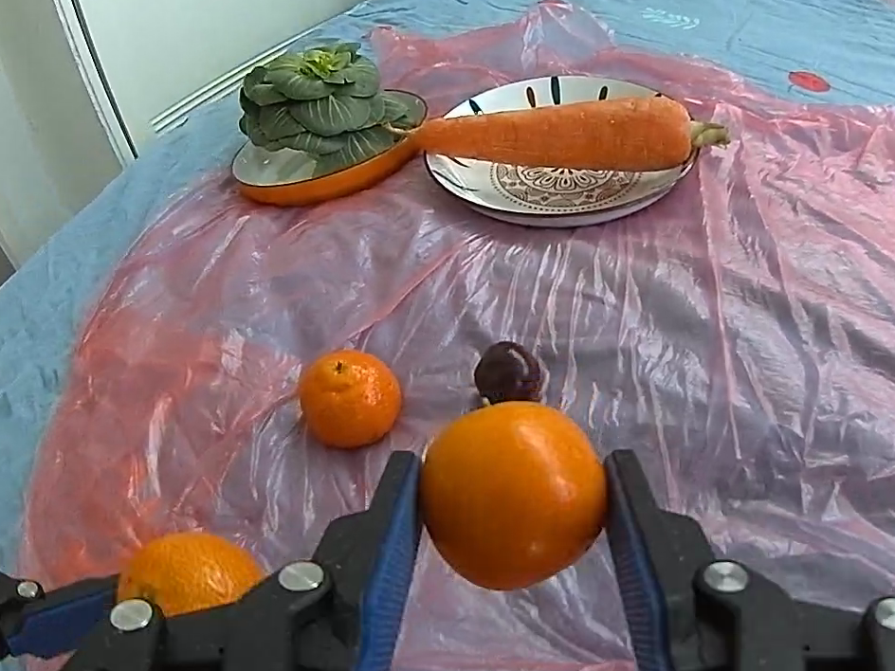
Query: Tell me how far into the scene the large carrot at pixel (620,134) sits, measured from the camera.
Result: 349 millimeters.
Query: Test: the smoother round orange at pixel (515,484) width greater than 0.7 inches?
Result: yes
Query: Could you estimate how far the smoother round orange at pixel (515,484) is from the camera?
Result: Around 102 millimeters.
